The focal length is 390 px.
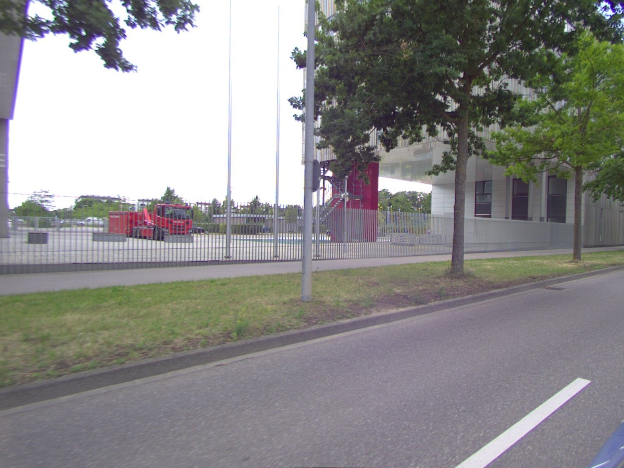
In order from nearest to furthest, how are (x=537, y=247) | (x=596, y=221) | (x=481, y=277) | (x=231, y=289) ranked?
1. (x=231, y=289)
2. (x=481, y=277)
3. (x=537, y=247)
4. (x=596, y=221)

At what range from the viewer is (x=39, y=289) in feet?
27.2

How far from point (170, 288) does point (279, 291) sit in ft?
7.85

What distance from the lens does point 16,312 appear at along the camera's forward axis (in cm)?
631

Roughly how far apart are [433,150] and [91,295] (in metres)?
26.3

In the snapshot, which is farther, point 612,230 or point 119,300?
point 612,230

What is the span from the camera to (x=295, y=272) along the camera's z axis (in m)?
11.4

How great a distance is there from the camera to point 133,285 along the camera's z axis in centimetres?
885

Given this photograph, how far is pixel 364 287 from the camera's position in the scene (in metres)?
9.23

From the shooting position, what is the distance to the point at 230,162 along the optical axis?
48.5ft

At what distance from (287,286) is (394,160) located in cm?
2659

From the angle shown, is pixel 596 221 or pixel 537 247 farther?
pixel 596 221

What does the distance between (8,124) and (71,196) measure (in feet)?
61.5

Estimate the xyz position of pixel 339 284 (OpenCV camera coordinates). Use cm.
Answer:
(68, 120, 960)

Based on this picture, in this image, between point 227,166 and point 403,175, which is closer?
point 227,166

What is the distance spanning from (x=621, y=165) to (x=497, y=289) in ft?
60.4

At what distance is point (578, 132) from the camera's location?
1473 cm

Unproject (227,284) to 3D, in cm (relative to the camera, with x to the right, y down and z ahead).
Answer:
(-202, 116, 942)

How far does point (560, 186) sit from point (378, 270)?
46.2m

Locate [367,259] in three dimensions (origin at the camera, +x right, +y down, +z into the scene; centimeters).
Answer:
(245, 108, 1698)

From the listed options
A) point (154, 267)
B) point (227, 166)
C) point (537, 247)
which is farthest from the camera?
point (537, 247)

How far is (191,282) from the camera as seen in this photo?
9.10 metres

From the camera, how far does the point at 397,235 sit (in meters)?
19.2
